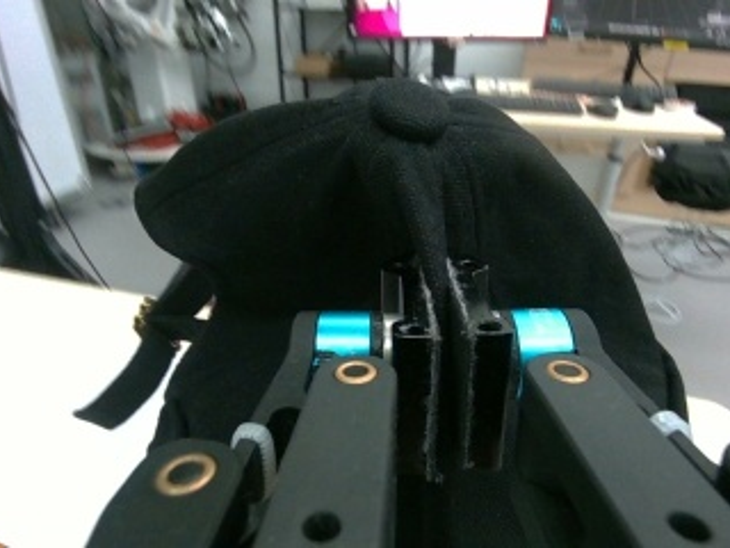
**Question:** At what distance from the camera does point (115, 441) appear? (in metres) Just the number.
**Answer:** 0.371

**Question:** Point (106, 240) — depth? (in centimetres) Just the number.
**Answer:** 205.2

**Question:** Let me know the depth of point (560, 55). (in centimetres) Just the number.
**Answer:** 208.5

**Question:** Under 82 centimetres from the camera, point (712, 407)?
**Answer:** yes

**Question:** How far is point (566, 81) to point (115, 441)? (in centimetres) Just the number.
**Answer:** 164.8

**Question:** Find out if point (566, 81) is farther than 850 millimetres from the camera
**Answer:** yes

